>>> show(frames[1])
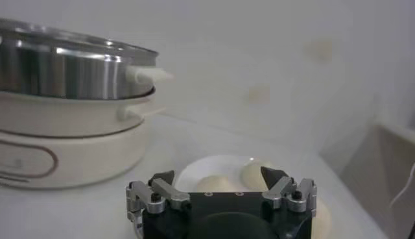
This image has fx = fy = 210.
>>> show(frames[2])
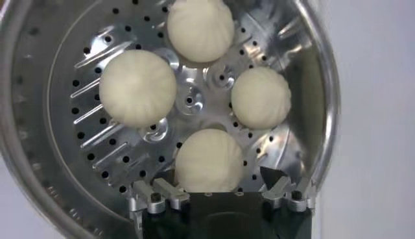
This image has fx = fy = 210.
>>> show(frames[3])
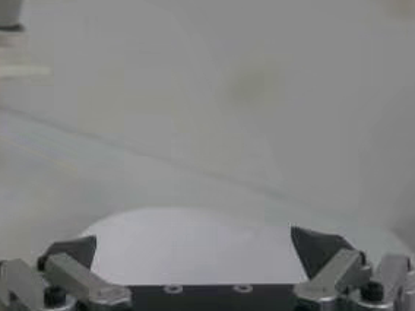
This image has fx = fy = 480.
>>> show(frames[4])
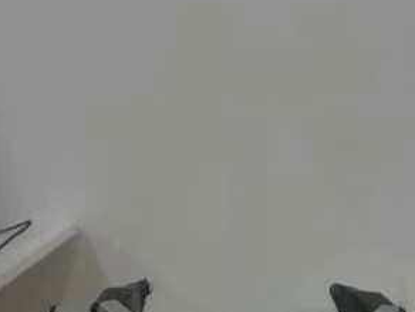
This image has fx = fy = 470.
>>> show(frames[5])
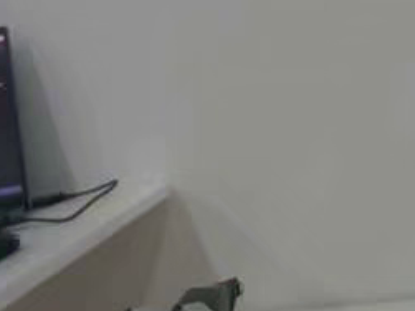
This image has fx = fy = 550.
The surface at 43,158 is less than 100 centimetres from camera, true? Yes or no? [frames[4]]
yes

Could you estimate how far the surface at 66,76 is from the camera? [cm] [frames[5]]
83 centimetres

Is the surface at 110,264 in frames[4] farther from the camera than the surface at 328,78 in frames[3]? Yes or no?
yes

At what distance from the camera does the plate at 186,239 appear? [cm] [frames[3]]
41 centimetres

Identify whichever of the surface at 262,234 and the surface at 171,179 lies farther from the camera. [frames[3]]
the surface at 171,179

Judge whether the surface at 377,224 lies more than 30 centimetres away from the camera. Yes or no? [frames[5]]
yes

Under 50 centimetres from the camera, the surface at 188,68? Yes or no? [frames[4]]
no

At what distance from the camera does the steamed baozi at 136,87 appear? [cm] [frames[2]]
19 centimetres

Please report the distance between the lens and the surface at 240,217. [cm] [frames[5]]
76 centimetres

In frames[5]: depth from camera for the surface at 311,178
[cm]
71 centimetres

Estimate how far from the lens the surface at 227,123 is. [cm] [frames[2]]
26 centimetres

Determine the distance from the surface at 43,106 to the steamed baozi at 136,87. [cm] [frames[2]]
9 centimetres

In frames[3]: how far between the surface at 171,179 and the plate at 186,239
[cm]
21 centimetres

